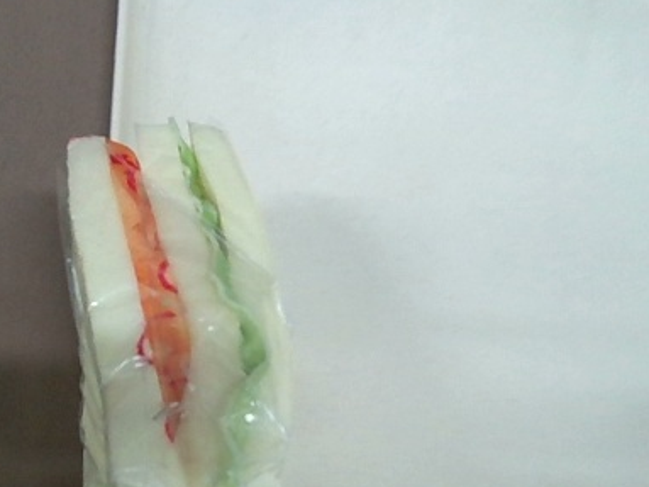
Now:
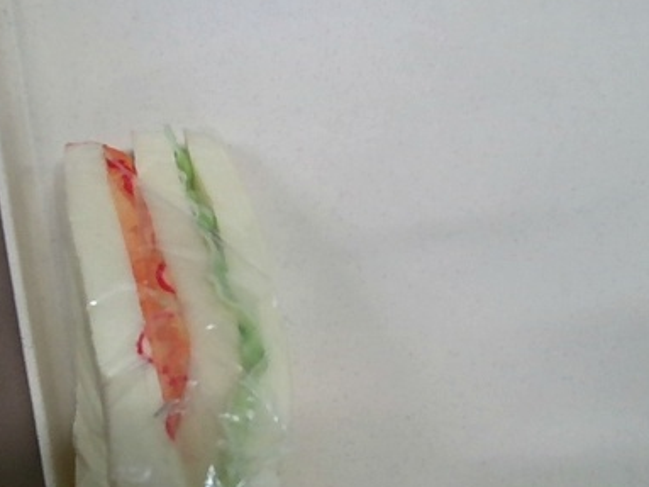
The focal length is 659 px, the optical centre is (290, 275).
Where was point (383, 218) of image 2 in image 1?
[401, 241]
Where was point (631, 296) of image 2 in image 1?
[578, 347]
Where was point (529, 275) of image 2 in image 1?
[503, 313]
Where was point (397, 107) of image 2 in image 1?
[433, 157]
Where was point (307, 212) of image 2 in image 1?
[343, 223]
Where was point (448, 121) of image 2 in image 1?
[470, 177]
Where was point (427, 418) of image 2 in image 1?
[397, 404]
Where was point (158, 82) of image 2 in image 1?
[251, 92]
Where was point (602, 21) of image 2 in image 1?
[612, 125]
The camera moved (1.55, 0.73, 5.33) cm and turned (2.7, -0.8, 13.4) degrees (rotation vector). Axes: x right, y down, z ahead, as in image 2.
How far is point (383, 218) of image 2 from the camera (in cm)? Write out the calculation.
Match in image 1: (401, 241)
Lens distortion: small
Without the rotation = (401, 241) rotated by (-2.7, 0.8, -13.4) degrees = (403, 246)
Shift in y = 246 - 218 = 28 px
Pixels from centre = 246 - 275 = -29 px
Depth = (focal length * move down - pixels from centre * move ahead) / shift = (659 * 0.73 - (-29) * 5.33) / 28 = (481.07 - (-154.57)) / 28 = 635.64 / 28 = 22.7 cm
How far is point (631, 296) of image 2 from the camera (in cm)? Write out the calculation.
Match in image 1: (578, 347)
Lens distortion: small
Without the rotation = (578, 347) rotated by (-2.7, 0.8, -13.4) degrees = (603, 308)
Shift in x = 603 - 631 = -28 px
Pixels from centre = 603 - 290 = 313 px
Depth = (focal length * move right - pixels from centre * move ahead) / shift = (659 * 1.55 - 313 * 5.33) / (-28) = (1021.45 - 1668.29) / (-28) = -646.84 / (-28) = 23.1 cm
